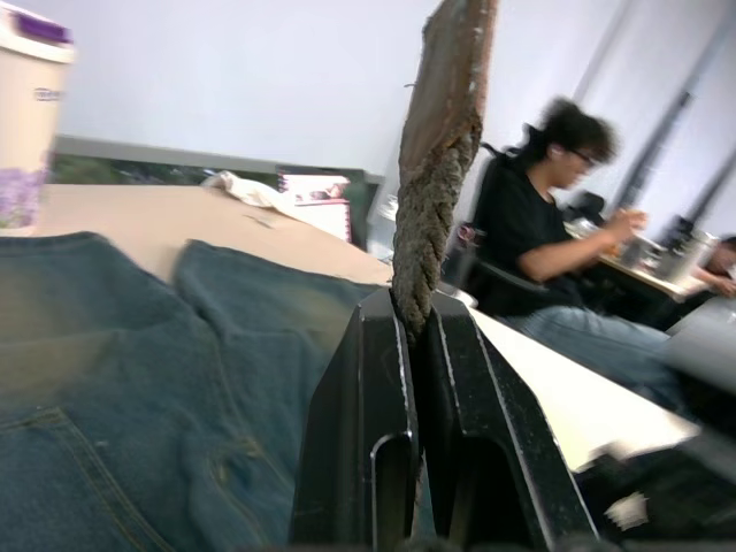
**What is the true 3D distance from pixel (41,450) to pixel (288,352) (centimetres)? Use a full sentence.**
The 3D distance between pixel (41,450) and pixel (288,352) comes to 17.5 centimetres.

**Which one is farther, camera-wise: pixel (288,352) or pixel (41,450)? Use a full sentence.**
Between pixel (288,352) and pixel (41,450), the object deeper in the scene is pixel (288,352).

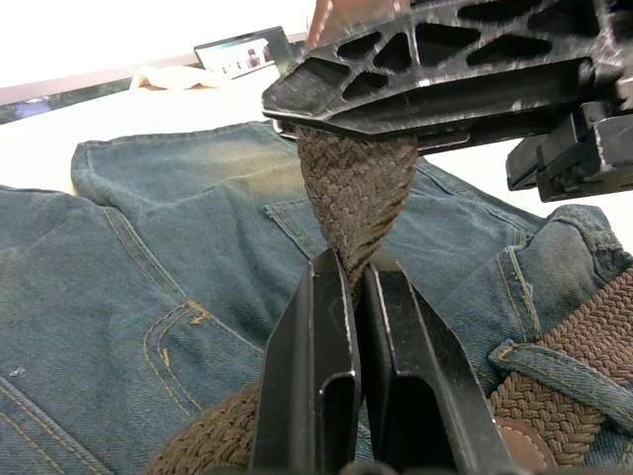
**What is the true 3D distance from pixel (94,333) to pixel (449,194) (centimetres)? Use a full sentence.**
The 3D distance between pixel (94,333) and pixel (449,194) comes to 27.5 centimetres.

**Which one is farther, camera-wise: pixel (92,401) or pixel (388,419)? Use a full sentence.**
Between pixel (92,401) and pixel (388,419), the object deeper in the scene is pixel (92,401).

